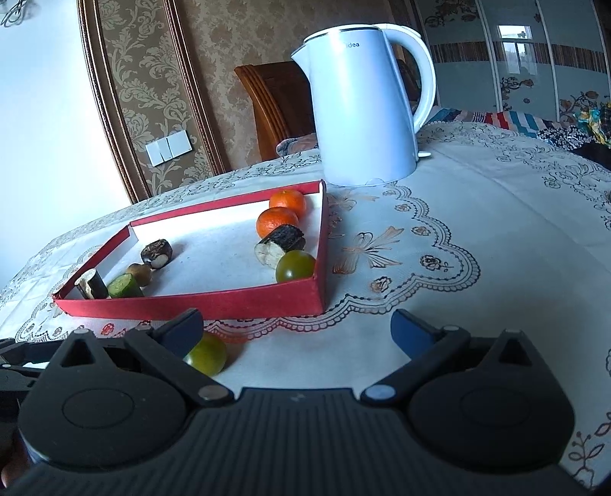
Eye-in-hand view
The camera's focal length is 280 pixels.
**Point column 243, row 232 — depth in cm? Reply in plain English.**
The depth is 33.8 cm.

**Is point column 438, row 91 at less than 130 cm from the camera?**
no

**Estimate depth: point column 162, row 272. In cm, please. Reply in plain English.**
30.6 cm, roughly.

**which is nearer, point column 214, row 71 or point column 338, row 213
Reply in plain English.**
Point column 338, row 213, it seems.

